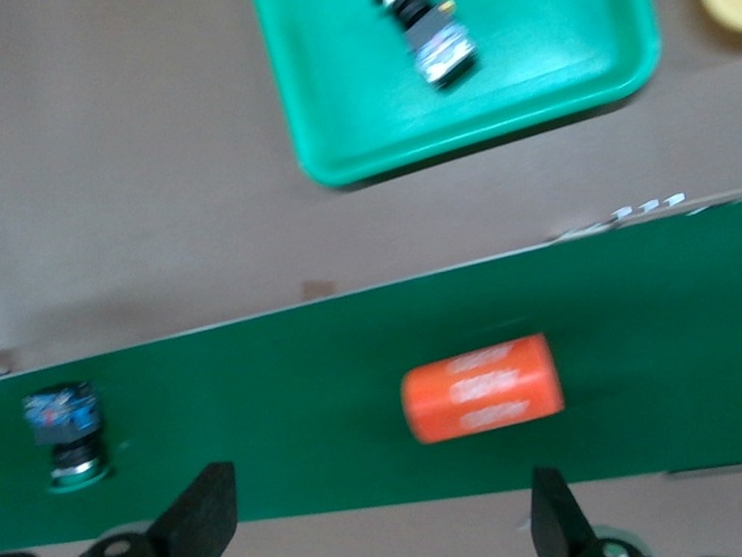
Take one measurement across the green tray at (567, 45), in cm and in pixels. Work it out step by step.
Real size ≈ 25.2 cm
Opposite edges: (277, 82), (644, 82)
Size in pixels = 644 - 277 = 367 px
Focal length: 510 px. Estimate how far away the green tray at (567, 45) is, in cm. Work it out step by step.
Depth = focal length * real size / size in pixels = 510 * 25.2 / 367 = 35.0 cm
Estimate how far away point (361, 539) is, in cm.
44.1
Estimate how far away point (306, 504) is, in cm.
36.1
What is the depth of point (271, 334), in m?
0.35
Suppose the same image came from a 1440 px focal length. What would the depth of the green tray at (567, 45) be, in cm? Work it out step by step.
Depth = focal length * real size / size in pixels = 1440 * 25.2 / 367 = 98.9 cm
